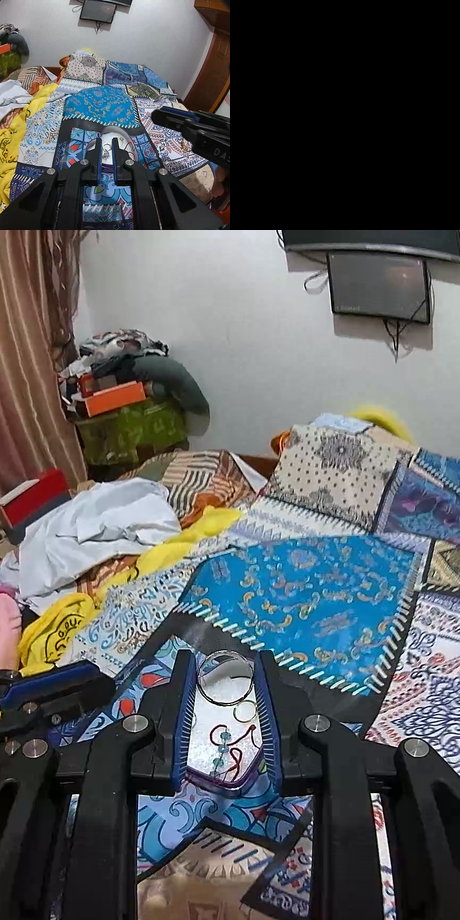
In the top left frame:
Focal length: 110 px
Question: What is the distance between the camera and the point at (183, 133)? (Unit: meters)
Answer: 0.086 meters from the camera.

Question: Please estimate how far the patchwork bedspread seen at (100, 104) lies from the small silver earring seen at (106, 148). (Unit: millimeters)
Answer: My estimate is 160 millimeters.

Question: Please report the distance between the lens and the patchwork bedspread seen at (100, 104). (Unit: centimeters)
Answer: I'd estimate 32.7 centimeters.

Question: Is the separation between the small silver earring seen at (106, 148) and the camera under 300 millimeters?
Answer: yes

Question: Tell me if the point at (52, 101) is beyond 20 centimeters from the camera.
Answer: yes

